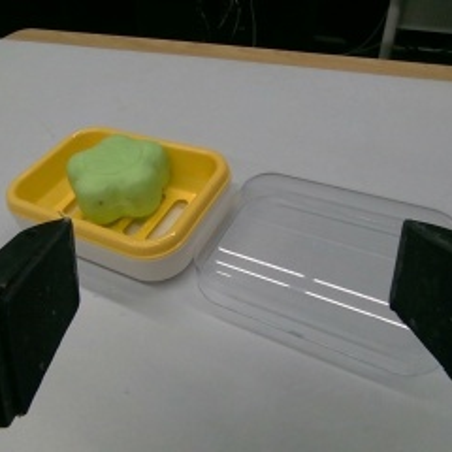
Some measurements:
Could you tell me the width of the green flower-shaped soap? approximately 6.1 centimeters
Calculate the distance from the yellow plastic soap dish at pixel <142, 247> to the lid at pixel <294, 262>. approximately 9.0 centimeters
